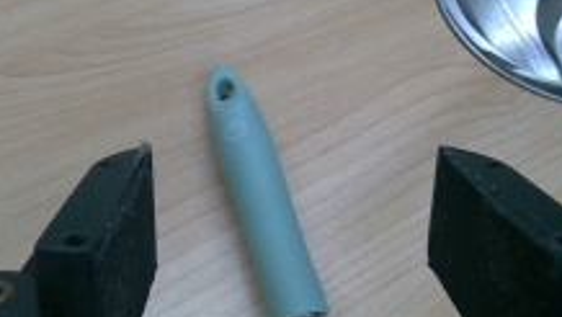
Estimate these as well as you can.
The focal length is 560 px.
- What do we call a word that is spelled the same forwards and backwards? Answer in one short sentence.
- It is called a palindrome.
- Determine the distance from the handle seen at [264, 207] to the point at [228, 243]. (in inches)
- 1.1 inches.
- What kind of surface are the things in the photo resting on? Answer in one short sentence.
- They are resting on a light surface with a wood grain pattern.
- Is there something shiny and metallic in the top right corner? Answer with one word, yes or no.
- Yes
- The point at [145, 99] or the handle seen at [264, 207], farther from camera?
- The point at [145, 99].
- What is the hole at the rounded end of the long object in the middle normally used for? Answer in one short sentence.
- It is normally used for hanging the object on a hook.
